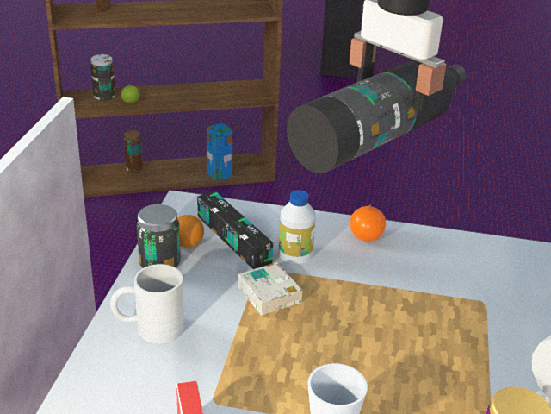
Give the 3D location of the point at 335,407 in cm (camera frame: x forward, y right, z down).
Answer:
(98.1, 7.3, 24.3)

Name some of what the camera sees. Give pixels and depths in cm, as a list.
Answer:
- box (235, 230): 136.0 cm
- jar (158, 236): 128.1 cm

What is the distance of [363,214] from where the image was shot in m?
1.397

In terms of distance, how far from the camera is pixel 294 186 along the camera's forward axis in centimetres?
295.9

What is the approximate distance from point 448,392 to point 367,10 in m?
0.530

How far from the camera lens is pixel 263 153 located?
308.4cm

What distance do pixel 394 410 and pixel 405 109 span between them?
40.2 centimetres

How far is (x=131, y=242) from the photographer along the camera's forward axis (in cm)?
262.6

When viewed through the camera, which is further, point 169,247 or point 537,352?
point 169,247

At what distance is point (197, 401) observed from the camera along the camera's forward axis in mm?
989

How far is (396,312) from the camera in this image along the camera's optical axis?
1.265 metres

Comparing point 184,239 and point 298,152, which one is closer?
point 298,152

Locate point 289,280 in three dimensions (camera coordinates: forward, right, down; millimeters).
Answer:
(1281, 22, 117)

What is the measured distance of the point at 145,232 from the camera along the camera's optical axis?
1.285m

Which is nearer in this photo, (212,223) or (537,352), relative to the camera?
(537,352)

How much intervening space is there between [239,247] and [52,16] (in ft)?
5.005

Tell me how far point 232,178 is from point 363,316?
5.771ft

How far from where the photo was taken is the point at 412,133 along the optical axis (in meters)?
3.354
